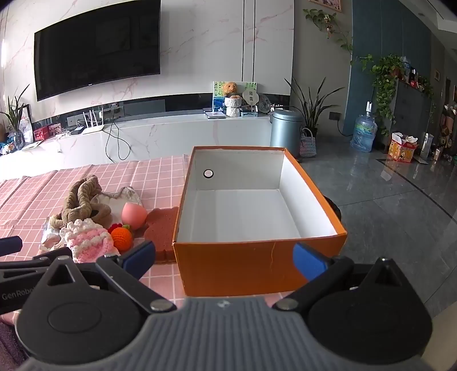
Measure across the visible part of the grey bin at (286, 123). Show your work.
Physical size ≈ 22.7 cm
Opposite edges: (271, 131), (300, 134)
Size in pixels = √((300 − 271)² + (134 − 131)²) = 29 px
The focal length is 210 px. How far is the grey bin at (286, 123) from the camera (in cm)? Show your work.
Depth = focal length × physical size ÷ size in pixels = 210 × 22.7 ÷ 29 = 164.4 cm
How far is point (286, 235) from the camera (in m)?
0.40
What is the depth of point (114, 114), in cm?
158.4
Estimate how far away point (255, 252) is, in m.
0.24
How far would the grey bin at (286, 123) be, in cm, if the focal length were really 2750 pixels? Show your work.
Depth = focal length × physical size ÷ size in pixels = 2750 × 22.7 ÷ 29 = 2152.6 cm
